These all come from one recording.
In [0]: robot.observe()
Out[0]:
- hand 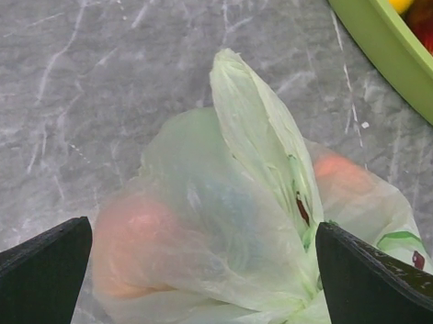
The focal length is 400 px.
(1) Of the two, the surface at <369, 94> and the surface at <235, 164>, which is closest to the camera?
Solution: the surface at <235, 164>
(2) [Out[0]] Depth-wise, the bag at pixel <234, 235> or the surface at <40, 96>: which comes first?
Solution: the bag at pixel <234, 235>
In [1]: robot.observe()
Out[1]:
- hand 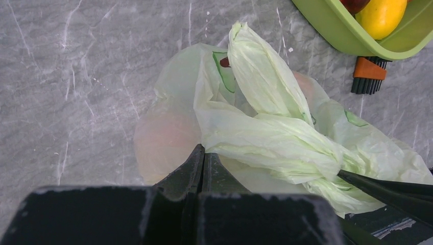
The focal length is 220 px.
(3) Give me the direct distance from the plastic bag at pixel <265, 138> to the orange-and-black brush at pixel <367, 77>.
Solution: 29.3 centimetres
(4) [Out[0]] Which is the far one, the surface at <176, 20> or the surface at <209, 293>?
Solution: the surface at <176, 20>
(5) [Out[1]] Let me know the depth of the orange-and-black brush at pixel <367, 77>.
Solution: 33.8 centimetres
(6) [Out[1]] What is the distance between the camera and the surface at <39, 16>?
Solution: 24.1 centimetres
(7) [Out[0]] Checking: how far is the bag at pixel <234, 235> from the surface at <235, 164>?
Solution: 4.3 centimetres
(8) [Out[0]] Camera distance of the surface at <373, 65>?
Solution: 39.0 centimetres
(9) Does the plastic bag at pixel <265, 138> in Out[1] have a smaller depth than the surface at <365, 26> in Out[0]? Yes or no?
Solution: yes
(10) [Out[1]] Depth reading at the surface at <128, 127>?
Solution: 27.0 centimetres
